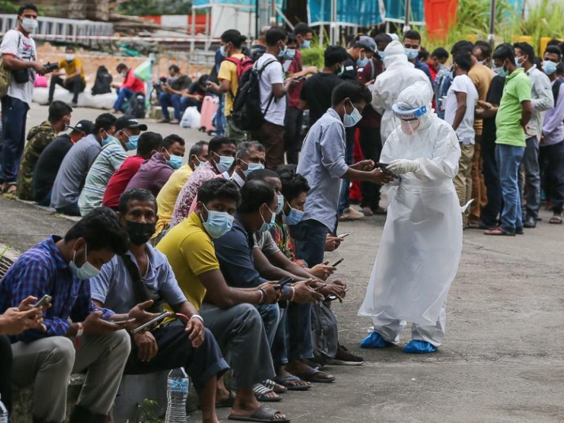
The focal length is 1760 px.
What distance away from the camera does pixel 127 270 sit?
29.6 feet

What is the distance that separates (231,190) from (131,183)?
4.79m

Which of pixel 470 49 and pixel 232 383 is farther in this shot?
pixel 470 49

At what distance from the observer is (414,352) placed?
40.7 feet

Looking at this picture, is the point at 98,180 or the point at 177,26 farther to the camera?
the point at 177,26

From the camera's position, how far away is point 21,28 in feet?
59.6

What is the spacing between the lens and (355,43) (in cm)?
1991

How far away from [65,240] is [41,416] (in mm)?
809

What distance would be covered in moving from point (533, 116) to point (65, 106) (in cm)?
506

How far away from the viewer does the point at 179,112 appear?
36.2m

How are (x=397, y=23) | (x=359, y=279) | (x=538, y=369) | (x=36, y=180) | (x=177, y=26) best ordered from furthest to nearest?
(x=177, y=26) → (x=397, y=23) → (x=36, y=180) → (x=359, y=279) → (x=538, y=369)

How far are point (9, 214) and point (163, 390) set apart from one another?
8504mm

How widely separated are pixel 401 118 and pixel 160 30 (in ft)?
155

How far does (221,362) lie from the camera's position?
29.7 ft

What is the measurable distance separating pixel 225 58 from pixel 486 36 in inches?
363

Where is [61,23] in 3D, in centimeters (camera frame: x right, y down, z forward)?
(-681, -580, 5431)

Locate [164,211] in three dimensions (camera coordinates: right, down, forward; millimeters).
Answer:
(-897, 3, 13499)

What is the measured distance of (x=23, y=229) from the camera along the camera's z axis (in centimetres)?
1632

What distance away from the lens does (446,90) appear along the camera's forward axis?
20257mm

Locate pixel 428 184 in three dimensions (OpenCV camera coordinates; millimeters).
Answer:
(1028, -188, 12322)

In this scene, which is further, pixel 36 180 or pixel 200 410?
pixel 36 180

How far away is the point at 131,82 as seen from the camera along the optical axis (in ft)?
125

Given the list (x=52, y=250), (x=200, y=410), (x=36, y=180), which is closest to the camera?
(x=52, y=250)
